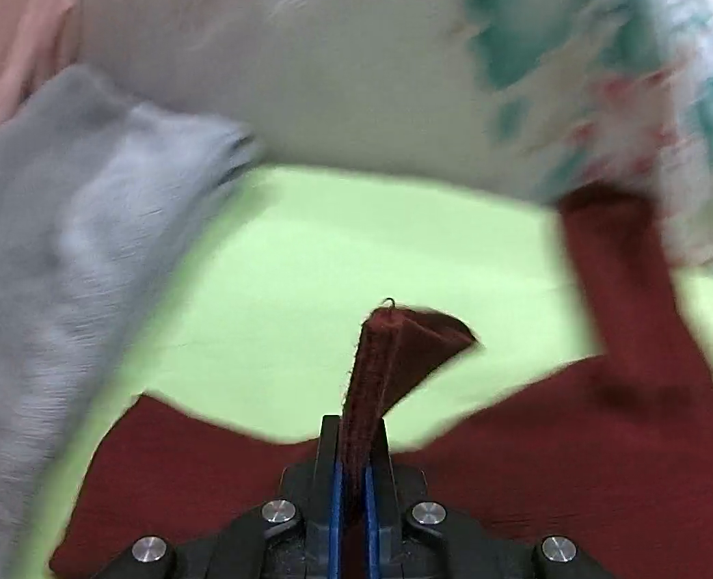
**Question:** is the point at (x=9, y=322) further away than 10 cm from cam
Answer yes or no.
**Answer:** Yes.

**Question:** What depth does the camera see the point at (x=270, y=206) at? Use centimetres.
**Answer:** 37.4

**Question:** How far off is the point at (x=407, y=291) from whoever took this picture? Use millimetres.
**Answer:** 328

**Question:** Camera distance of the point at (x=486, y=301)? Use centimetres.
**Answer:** 33.6

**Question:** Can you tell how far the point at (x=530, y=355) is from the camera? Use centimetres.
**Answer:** 30.6

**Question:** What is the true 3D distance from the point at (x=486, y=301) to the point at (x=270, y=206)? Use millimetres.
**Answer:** 207

